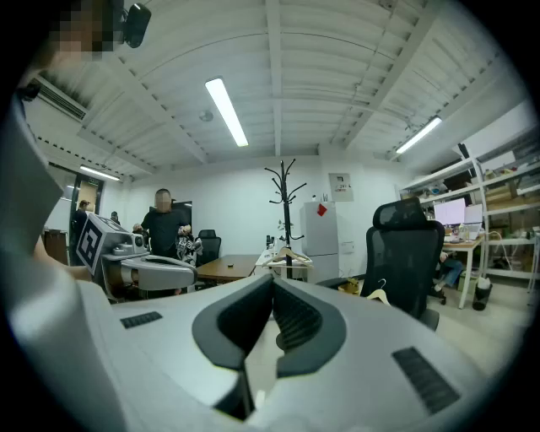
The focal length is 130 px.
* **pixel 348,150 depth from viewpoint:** 236 centimetres
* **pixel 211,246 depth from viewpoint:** 225 centimetres
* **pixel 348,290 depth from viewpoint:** 155 centimetres
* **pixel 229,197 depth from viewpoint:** 255 centimetres
